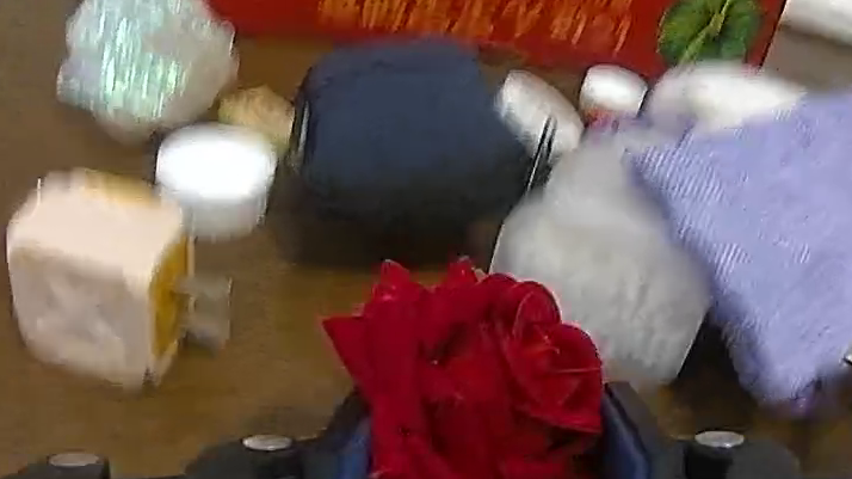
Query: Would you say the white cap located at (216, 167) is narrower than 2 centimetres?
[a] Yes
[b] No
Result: [b] No
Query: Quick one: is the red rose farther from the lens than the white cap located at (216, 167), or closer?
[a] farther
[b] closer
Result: [b] closer
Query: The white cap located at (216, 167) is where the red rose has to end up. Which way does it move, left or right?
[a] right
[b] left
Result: [b] left
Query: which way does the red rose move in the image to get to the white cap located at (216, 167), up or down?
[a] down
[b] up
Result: [b] up
